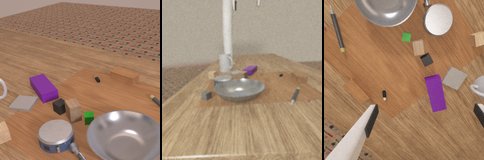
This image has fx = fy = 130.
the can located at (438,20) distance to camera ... 36.2cm
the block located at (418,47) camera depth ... 37.8cm
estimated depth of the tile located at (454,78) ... 45.1cm
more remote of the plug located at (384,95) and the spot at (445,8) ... The plug located at (384,95)
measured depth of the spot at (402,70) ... 45.8cm
